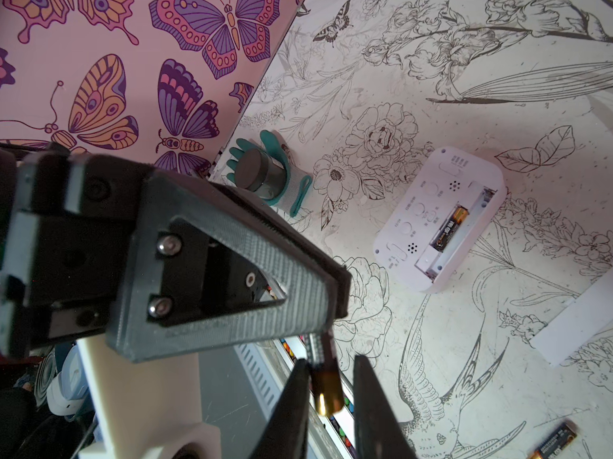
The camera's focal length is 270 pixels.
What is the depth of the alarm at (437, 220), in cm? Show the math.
Real span ≈ 13.6 cm
Edges: (399, 280), (479, 158)
Span in the image = √((479 - 399)² + (280 - 158)²) = 146 px
Distance from the camera = focal length × real span / span in the image = 270 × 13.6 / 146 = 25.2 cm
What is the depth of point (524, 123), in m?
0.282
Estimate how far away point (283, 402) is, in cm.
7.3
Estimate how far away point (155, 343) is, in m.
0.095
